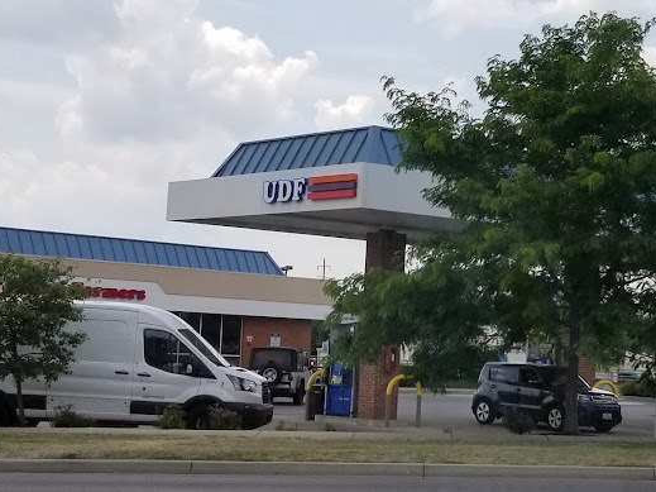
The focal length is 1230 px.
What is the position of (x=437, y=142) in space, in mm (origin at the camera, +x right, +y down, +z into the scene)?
(1744, -1644, 19599)

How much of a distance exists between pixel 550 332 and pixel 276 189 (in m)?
7.86

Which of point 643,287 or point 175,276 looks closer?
point 643,287

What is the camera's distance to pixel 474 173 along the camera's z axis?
807 inches

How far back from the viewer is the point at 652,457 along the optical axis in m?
17.0

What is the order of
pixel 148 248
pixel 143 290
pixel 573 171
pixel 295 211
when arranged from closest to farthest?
1. pixel 573 171
2. pixel 295 211
3. pixel 143 290
4. pixel 148 248

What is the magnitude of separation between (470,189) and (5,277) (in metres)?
7.93

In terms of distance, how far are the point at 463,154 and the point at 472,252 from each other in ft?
7.22

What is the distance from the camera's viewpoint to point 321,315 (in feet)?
160

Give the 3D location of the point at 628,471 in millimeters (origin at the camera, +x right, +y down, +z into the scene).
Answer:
(3813, 2853, 15730)

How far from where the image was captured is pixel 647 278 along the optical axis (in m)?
20.4

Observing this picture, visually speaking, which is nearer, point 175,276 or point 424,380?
point 424,380

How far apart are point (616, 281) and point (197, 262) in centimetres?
3420

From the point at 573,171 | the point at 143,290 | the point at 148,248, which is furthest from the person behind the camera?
the point at 148,248

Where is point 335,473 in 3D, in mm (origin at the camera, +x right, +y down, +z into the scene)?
(96, 2901, 15719)

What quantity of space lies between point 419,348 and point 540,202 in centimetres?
384

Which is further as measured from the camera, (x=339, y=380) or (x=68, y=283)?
(x=339, y=380)

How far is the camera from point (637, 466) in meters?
16.1

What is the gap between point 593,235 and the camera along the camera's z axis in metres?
19.0

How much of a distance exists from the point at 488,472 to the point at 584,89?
666 centimetres

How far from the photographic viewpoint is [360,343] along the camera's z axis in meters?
21.0

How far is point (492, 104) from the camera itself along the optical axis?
2078 cm

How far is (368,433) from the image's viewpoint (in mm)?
21901
